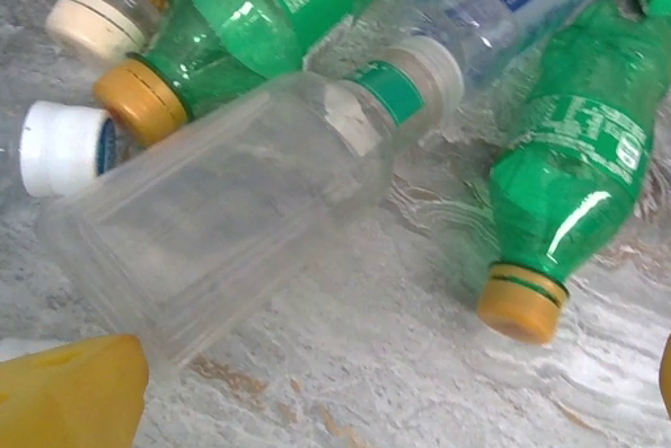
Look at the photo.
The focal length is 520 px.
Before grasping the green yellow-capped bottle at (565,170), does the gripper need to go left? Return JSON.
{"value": false}
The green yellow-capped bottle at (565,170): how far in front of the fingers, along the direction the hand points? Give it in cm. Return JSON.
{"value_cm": 10.9}
